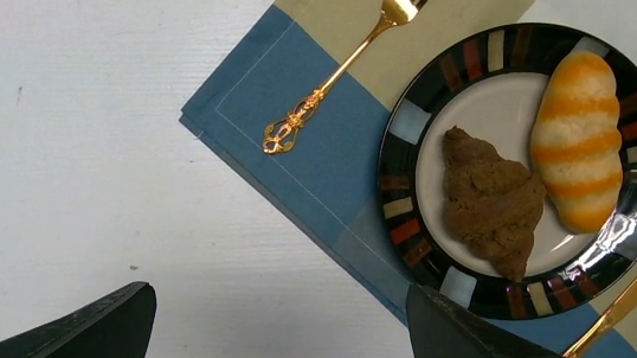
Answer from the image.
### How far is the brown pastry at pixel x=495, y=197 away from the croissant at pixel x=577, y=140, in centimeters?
7.0 cm

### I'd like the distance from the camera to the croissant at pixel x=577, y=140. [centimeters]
32.4 cm

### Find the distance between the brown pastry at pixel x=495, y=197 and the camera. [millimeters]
326 mm

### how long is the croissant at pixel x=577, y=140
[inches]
5.2 in

